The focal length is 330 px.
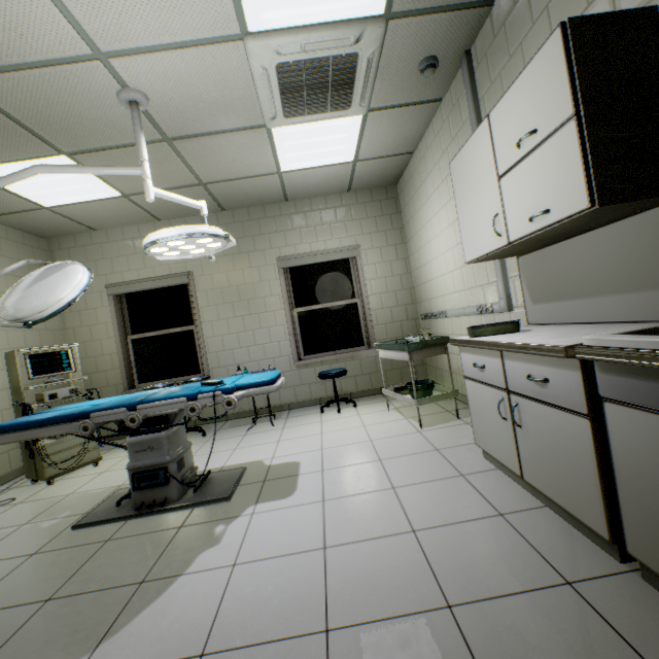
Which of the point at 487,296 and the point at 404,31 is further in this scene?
the point at 487,296

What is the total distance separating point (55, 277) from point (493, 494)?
332 cm

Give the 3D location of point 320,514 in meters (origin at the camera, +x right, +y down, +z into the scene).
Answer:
(-0.06, 1.21, 2.15)

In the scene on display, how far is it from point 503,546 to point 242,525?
1545 millimetres

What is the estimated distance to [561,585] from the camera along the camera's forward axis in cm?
134

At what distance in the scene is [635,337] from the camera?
111cm

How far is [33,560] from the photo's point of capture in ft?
7.11

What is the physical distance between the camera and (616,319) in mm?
1821

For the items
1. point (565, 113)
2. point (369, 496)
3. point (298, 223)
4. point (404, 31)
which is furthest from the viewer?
point (298, 223)

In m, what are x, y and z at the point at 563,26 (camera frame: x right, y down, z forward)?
(0.98, -1.27, 1.38)

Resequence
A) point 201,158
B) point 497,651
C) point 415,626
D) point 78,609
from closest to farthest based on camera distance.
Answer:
point 497,651 < point 415,626 < point 78,609 < point 201,158

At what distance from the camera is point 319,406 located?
17.0 feet

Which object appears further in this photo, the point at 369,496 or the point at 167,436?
the point at 167,436

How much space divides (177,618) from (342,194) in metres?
5.26

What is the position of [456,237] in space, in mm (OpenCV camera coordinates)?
(1376, -997, 3566)

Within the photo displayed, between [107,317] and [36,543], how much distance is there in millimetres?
3583

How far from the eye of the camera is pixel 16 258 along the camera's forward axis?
4582 millimetres

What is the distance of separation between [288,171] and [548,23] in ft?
9.88

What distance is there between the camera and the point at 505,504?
1.94 m

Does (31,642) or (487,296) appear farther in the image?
(487,296)

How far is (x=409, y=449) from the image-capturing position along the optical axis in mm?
2947

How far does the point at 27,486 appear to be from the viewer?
12.1ft

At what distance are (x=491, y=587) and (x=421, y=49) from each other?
3593 millimetres
